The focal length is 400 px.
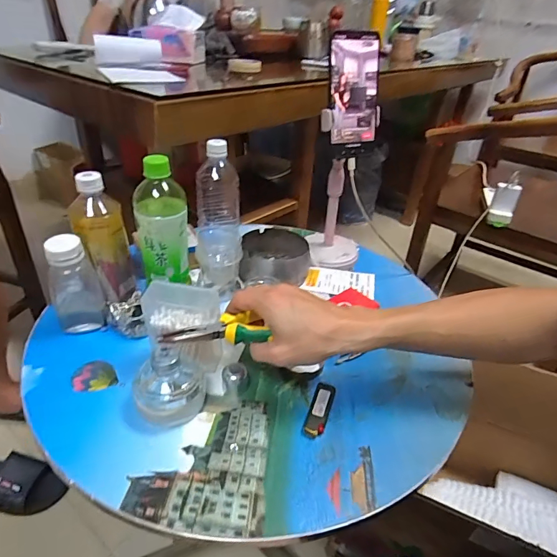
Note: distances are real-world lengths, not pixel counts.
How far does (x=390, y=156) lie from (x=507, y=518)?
158.4 centimetres

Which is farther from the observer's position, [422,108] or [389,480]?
[422,108]

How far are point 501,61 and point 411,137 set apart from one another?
57.6 cm

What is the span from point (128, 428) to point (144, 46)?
79.1 cm

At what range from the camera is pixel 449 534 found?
1.877ft

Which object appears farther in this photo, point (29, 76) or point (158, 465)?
point (29, 76)

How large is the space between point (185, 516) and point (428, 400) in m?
0.29

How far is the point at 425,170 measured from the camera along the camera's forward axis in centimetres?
199.2

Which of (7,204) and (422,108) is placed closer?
(7,204)

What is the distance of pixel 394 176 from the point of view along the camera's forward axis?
6.491ft

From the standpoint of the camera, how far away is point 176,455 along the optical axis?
0.39m

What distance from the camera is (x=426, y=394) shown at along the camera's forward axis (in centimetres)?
47.2

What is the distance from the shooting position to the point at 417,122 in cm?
193.2

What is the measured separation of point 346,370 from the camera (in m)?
0.49

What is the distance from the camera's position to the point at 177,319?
0.45 metres

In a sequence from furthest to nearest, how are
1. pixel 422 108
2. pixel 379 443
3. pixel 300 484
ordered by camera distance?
1. pixel 422 108
2. pixel 379 443
3. pixel 300 484

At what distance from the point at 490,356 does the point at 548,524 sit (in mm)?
507

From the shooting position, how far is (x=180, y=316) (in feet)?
1.46

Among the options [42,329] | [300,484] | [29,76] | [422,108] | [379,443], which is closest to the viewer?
[300,484]

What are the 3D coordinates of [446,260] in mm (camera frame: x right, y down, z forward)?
(663, -73, 1571)

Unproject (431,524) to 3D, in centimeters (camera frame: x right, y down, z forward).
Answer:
(22.7, 36.5, 59.3)

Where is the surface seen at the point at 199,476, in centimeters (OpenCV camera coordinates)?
(-7.5, 18.6, 37.4)

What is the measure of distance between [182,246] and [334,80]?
0.30 metres
